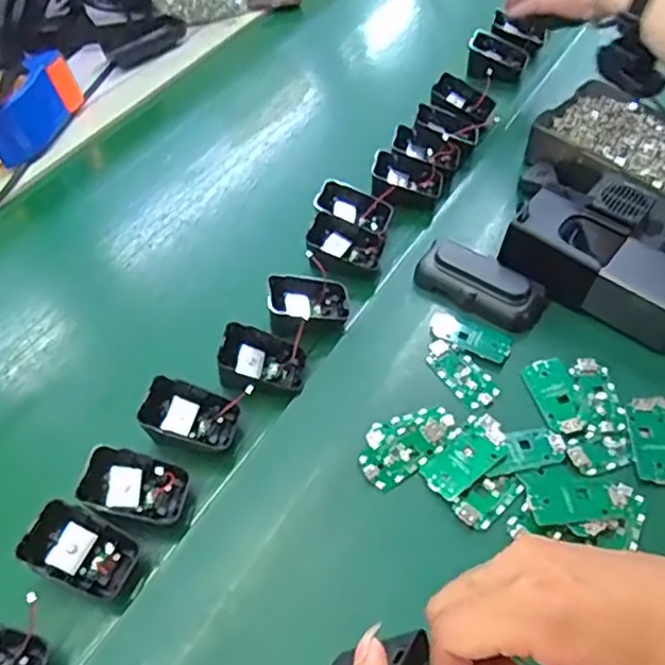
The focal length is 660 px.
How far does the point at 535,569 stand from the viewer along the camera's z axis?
0.261 metres

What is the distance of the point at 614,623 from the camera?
0.796 ft

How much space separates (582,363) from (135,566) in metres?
0.362

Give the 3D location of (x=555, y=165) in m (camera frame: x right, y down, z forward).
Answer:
(0.219, -0.164, 0.649)

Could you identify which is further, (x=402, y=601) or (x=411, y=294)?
(x=411, y=294)

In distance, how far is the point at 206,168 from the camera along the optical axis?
2.343 feet

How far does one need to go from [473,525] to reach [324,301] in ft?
0.725

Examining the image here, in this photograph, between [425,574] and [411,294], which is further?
[411,294]

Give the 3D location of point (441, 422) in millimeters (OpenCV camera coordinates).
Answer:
(80, 66, 481)

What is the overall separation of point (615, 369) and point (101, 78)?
72.0 centimetres

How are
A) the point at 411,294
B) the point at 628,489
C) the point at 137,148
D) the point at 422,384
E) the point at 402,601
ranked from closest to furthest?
the point at 402,601 → the point at 628,489 → the point at 422,384 → the point at 411,294 → the point at 137,148

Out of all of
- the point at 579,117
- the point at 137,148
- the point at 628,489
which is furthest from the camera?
the point at 137,148

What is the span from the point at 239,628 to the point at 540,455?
0.234 metres

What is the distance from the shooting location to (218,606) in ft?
1.333

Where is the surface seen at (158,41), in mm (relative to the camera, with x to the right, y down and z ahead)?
(-226, -377, 854)

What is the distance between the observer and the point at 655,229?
551 millimetres

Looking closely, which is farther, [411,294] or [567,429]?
[411,294]

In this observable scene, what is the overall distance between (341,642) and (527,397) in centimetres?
22.3

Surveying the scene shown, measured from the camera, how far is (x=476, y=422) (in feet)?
1.587

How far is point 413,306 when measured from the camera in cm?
56.5

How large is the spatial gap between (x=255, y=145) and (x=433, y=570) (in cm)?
50.1

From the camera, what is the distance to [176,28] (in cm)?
86.3

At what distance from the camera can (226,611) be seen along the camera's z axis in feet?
1.323
